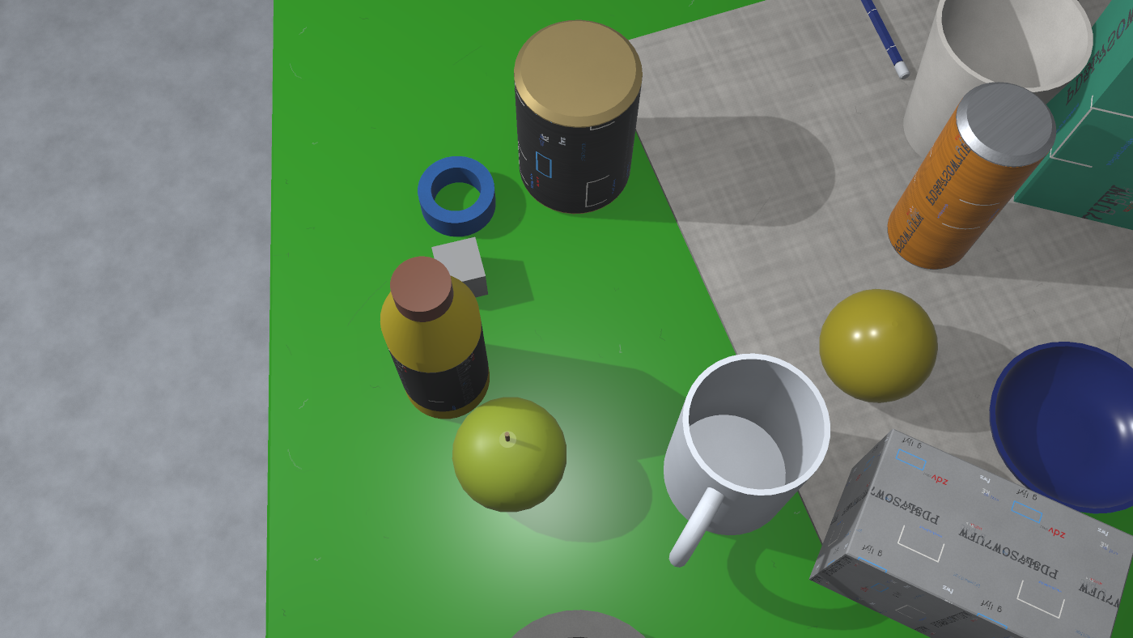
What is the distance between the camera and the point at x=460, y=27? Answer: 74.2 centimetres.
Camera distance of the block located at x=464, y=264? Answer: 63.9 centimetres.
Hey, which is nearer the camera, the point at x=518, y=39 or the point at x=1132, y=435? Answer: The point at x=1132, y=435.
